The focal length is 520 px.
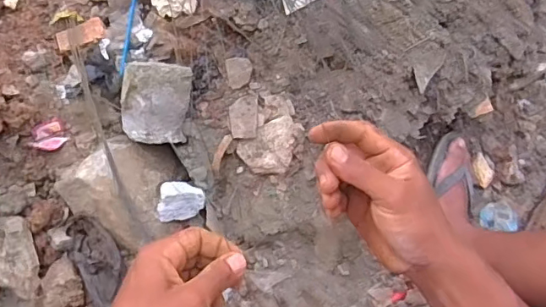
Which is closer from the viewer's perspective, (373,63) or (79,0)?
(373,63)

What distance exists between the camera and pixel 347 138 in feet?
1.43

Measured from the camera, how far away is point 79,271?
0.82m

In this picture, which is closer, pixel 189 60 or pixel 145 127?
pixel 145 127

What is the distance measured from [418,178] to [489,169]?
27.83 inches

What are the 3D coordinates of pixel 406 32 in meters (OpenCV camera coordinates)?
(0.214, -0.197, 0.820)

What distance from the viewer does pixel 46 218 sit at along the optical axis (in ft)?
2.74

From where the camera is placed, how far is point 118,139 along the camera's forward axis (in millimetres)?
881

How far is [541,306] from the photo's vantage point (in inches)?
26.95

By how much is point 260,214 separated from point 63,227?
0.33 metres

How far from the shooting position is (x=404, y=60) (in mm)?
825

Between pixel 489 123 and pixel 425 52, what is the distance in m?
0.36

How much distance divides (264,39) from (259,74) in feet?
0.20

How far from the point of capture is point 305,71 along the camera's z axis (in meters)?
0.86

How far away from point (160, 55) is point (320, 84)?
0.29 m

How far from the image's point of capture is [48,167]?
33.68 inches

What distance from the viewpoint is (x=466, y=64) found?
869 mm

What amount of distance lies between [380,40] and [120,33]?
0.46m

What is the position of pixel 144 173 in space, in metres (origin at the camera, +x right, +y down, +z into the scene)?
(-0.222, 0.032, 0.894)

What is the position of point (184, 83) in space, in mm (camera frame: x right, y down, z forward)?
(-146, -118, 840)
